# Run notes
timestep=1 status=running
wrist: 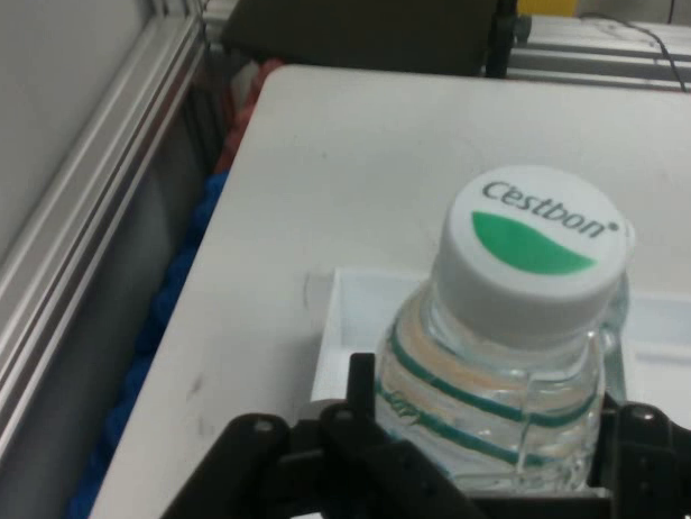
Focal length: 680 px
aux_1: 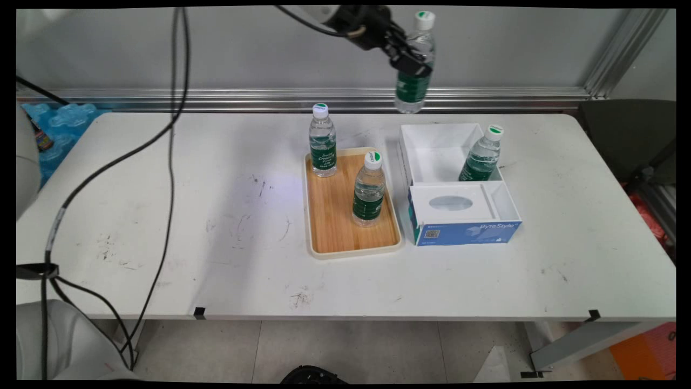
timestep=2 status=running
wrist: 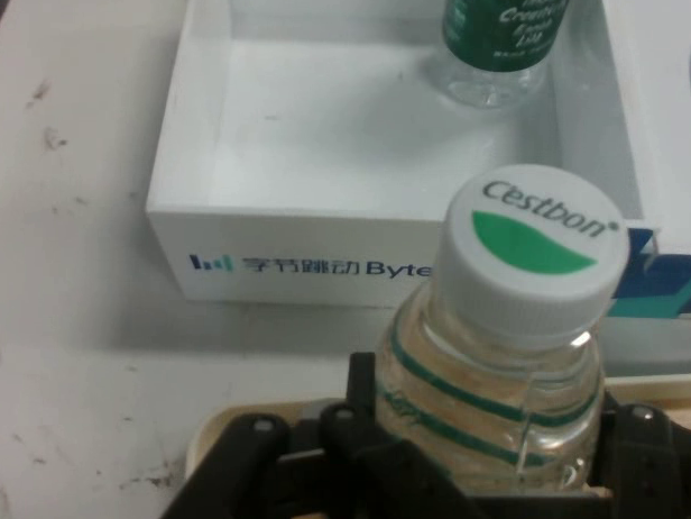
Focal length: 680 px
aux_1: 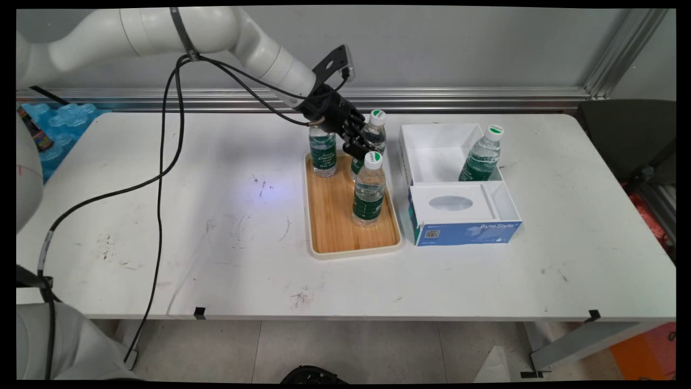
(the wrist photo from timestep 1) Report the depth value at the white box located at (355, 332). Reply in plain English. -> The white box located at (355, 332) appears at a camera distance of 531 mm.
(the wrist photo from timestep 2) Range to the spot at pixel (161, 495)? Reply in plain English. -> Looking through the camera, the spot at pixel (161, 495) is about 278 mm away.
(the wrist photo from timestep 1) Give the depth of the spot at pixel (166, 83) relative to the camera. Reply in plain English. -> The spot at pixel (166, 83) appears at a camera distance of 772 mm.
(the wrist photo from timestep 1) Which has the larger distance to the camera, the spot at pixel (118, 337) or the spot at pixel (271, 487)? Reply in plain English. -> Between the spot at pixel (118, 337) and the spot at pixel (271, 487), the object deeper in the scene is the spot at pixel (118, 337).
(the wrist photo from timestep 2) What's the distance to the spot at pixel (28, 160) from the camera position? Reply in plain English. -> Judging by eye, the spot at pixel (28, 160) is 364 mm from the camera.
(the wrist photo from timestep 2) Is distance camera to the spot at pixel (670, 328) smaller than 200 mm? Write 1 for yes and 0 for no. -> 0
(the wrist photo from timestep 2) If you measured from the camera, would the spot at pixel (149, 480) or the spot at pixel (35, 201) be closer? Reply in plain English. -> Of the spot at pixel (149, 480) and the spot at pixel (35, 201), the one in front from the camera's view is the spot at pixel (149, 480).
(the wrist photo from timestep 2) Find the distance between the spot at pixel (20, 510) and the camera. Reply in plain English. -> The spot at pixel (20, 510) has a depth from the camera of 275 mm.
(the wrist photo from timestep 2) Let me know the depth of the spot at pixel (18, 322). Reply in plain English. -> The spot at pixel (18, 322) has a depth from the camera of 317 mm.
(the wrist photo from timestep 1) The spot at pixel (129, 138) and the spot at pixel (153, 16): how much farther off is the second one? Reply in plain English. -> The distance from the camera to the spot at pixel (153, 16) minus the distance to the spot at pixel (129, 138) comes out to 146 mm.
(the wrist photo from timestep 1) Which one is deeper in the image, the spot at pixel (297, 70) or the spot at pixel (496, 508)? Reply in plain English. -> As for the spot at pixel (496, 508) and the spot at pixel (297, 70), the farther away is the spot at pixel (297, 70).
